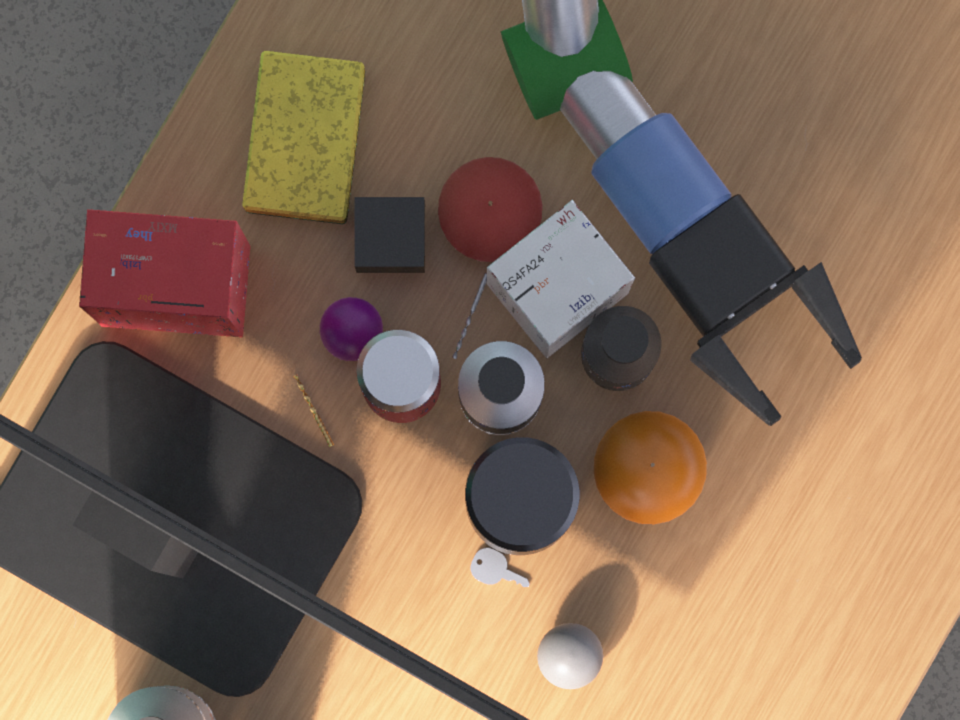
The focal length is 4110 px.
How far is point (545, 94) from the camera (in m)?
2.685
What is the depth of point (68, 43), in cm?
347.8
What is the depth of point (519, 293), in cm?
264.9
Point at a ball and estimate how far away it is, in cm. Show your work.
Location: (570, 656)
Edge pixels: (537, 656), (602, 656)
Size in pixels = 602 - 537 = 65 px
Real size ≈ 4.3 cm
Depth = focal length · real size / size in pixels = 4110 · 4.3 / 65 = 271.9 cm
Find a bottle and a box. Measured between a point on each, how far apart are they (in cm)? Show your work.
Bottle: at (620, 348), depth ≈ 263.5 cm
Box: at (559, 279), depth ≈ 264.9 cm
Gap across the image ≈ 5.9 cm
Depth gap = 264.9 - 263.5 = 1.4 cm
Total distance = √(gap across the image² + depth gap²) = √(5.9² + 1.4²) = 6.1 cm
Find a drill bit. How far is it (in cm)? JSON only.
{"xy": [471, 312], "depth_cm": 276.7}
